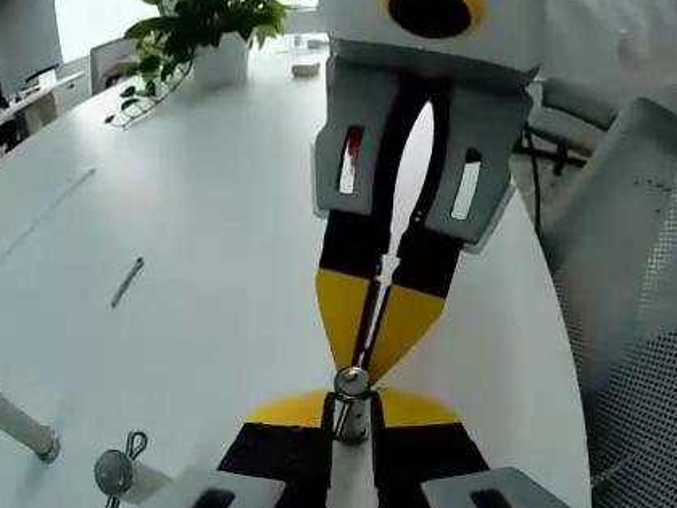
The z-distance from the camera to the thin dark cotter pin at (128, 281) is 0.239 meters.
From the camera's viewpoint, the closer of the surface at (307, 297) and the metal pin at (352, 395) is the metal pin at (352, 395).
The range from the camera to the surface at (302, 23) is 1.996 meters.
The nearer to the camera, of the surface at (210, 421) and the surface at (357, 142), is the surface at (357, 142).
